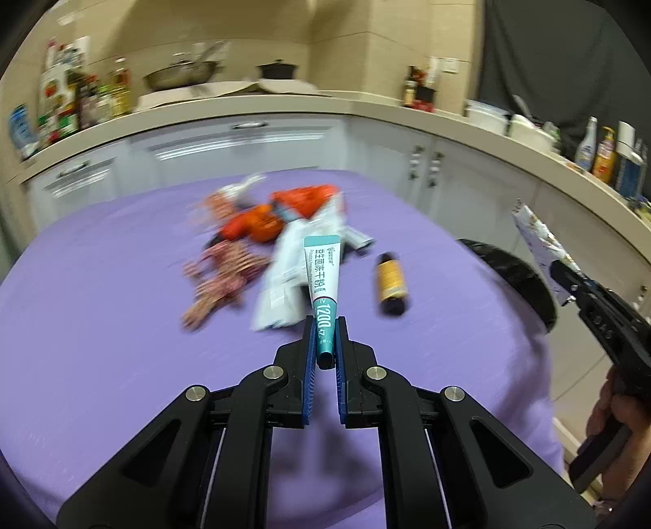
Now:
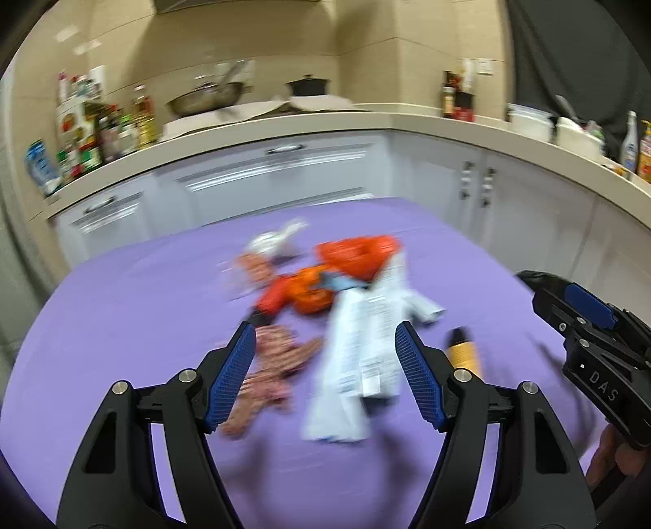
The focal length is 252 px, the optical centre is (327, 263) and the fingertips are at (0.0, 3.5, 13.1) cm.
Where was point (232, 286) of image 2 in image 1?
[198, 223]
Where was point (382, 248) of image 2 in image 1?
[325, 193]
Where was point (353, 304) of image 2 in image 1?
[297, 230]
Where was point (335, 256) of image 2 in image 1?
[286, 198]
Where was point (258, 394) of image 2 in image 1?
[215, 291]
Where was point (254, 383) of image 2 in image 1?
[211, 284]
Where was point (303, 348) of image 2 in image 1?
[256, 257]
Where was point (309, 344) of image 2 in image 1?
[261, 255]
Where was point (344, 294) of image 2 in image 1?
[292, 223]
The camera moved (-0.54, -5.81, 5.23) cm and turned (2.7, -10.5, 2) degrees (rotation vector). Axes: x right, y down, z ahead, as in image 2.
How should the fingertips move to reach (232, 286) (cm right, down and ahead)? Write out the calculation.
Same point in image 1: (198, 223)
Lens distortion: too large to triangulate
Estimated depth ≈ 26.2 cm
Right of the camera ≈ -10.4 cm
Down from the camera ≈ 2.6 cm
Offset = (right, down, depth) - fingertips = (-10.4, 2.6, 26.2) - (0.0, 3.5, 13.1) = (-10.4, -0.9, 13.1) cm
Is that point where the fingertips would close? no
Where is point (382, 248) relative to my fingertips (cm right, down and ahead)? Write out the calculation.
Same point in image 1: (325, 193)
Lens distortion: small
Without the rotation = (325, 193) rotated by (-2.7, 10.5, -2) degrees = (369, 204)
Shift in y = 204 - 248 = -44 px
Pixels from centre = 204 - 263 = -59 px
Depth = (focal length × move down - pixels from centre × move ahead) / shift = (252 × (-5.81) - (-59) × 5.23) / (-44) = (-1464.12 - (-308.57)) / (-44) = -1155.55 / (-44) = 26.3 cm
Right of the camera = (x - centre x) × depth / focal length = (382 - 327) × 26.3 / 252 = 5.7 cm
Down from the camera = (y - centre y) × depth / focal length = (248 - 263) × 26.3 / 252 = -1.6 cm
Offset = (right, down, depth) - fingertips = (5.7, -1.6, 26.3) - (0.0, 3.5, 13.1) = (5.7, -5.1, 13.2) cm
Is that point where the fingertips would close? no
